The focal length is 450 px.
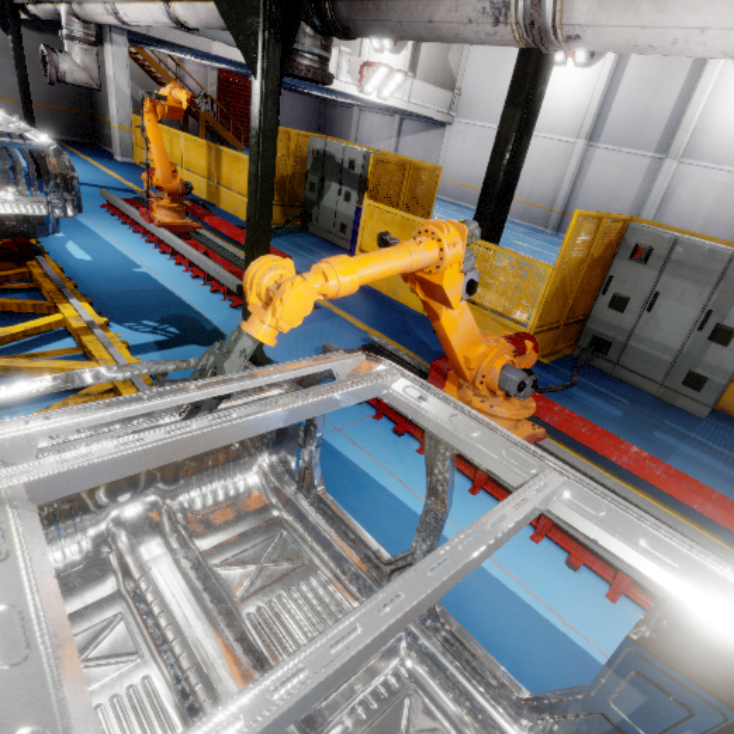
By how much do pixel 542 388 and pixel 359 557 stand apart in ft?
13.6

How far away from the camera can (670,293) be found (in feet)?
20.2

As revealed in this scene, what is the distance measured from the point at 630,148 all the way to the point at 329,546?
22.5m

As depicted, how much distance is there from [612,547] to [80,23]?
36.9 feet

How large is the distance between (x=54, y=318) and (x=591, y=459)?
603cm

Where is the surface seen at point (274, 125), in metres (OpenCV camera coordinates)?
(-0.83, -2.20, 4.29)

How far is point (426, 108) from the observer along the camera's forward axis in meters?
23.7

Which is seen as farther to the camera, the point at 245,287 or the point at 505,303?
the point at 505,303

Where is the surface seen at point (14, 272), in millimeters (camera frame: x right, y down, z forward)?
(-4421, -1177, 6042)

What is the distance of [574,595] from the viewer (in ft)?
10.2

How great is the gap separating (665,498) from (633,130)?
20.2m

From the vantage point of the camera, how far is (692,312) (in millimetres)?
5978

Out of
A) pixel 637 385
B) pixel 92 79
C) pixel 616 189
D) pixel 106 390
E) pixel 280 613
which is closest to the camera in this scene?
pixel 280 613

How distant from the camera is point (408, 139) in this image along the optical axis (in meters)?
28.0

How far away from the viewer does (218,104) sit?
85.8 feet

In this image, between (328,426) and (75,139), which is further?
(75,139)

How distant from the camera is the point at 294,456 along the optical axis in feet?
9.40

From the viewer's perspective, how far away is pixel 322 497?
2.72 meters

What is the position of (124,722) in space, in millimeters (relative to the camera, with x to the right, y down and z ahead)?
(-979, 1447, 1834)

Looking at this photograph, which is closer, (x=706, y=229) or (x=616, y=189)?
(x=706, y=229)

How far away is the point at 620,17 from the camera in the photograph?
2241 mm

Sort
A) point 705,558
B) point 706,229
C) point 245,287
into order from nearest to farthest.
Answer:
point 705,558, point 245,287, point 706,229

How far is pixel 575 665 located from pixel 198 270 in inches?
283
